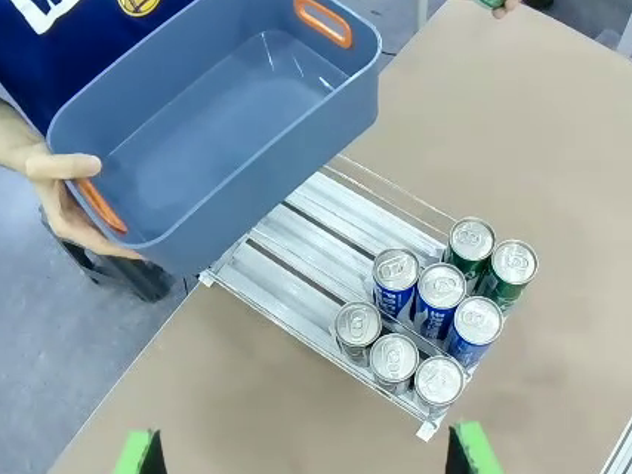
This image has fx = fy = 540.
What is the depth value of the dispenser located at (310, 240)? Use mm.

742 mm or so.

How far is the spot at (45, 98) from where the picture was taken? Use mm.

That's 595 mm.

How distant is the dispenser located at (310, 240) from the spot at (45, 98)? Use mm.

Around 404 mm, point to point.

How far is it from the spot at (437, 208) over to the spot at (589, 131)? Use mm.

Somewhere around 299 mm.

Depth of the spot at (154, 208) from the viewer? Use mm.

It's roughly 528 mm from the lens.

In this photo, does the spot at (27, 388) lie less than 680 mm from the point the shot was taken from?

No

What's the camera's distance to the spot at (589, 131)? Use mm.

I'd estimate 770 mm.

